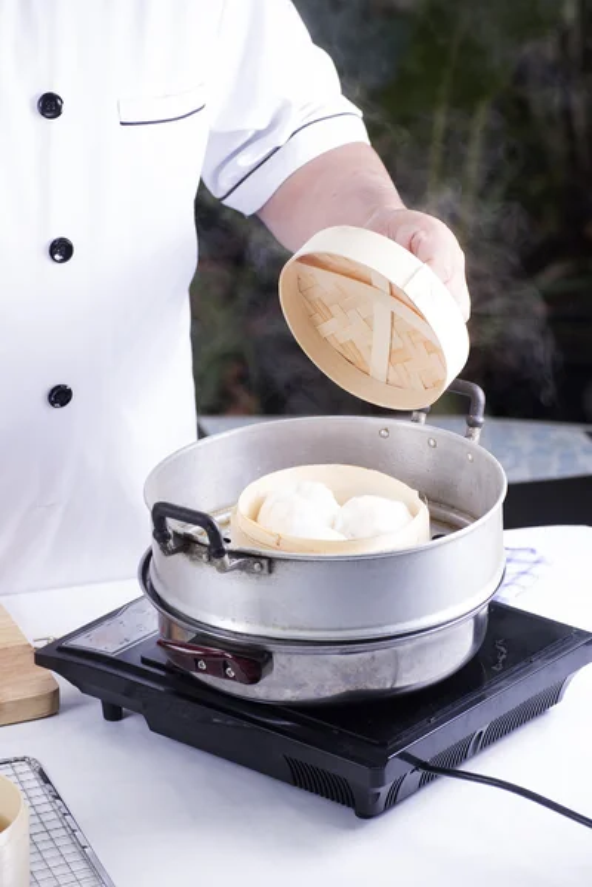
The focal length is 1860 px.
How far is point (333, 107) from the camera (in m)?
1.999
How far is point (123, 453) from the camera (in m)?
1.938
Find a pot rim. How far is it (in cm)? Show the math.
Location: (342, 419)
Opposite edges: (150, 475), (505, 493)
Apparent size = sqrt((505 - 150)^2 + (493 - 475)^2) = 355 px
Actual size: about 29.5 cm
Depth = focal length * actual size / apparent size = 1860 * 29.5 / 355 = 154.6 cm
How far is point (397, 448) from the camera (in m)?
1.573
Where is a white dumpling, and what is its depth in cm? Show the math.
Location: (301, 512)
Opposite edges: (259, 509), (336, 513)
Apparent size = sqrt((336 - 259)^2 + (513 - 509)^2) = 77 px
Actual size: about 6.0 cm
Depth = focal length * actual size / apparent size = 1860 * 6.0 / 77 = 144.9 cm
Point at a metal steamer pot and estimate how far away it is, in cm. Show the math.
Location: (327, 593)
Opposite edges: (147, 593), (502, 534)
Apparent size = sqrt((502 - 147)^2 + (593 - 534)^2) = 360 px
Actual size: about 26.4 cm
Depth = focal length * actual size / apparent size = 1860 * 26.4 / 360 = 136.4 cm
